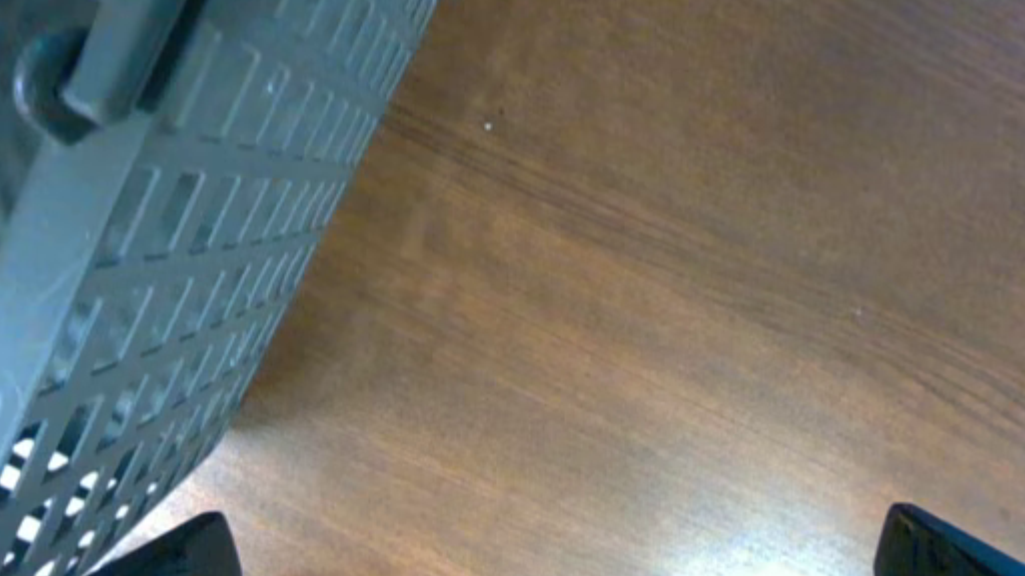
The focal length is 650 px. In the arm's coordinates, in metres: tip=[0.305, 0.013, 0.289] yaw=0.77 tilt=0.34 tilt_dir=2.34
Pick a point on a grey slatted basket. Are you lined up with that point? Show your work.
Grey slatted basket: pixel (167, 225)
Spot straight below the gripper: (561, 315)
Gap right in the image ~ -0.112 m
Gap up in the image ~ 0.047 m
Image right, in the arm's axes = (cos(yaw), sin(yaw)) = (cos(0.77), sin(0.77)) = (0.718, 0.696)
Image up, in the arm's axes = (-sin(yaw), cos(yaw)) = (-0.696, 0.718)
Move = gap right * image right + gap up * image up = -0.112 * (0.718, 0.696) + 0.047 * (-0.696, 0.718) = (-0.113, -0.044) m
Goal = tip + move = (0.305, 0.013) + (-0.113, -0.044) = (0.192, -0.031) m
Length of the move = sqrt((-0.113)**2 + (-0.044)**2) = 0.121 m
Lined up (within 0.02 m)? 0.121 >= 0.02, so no
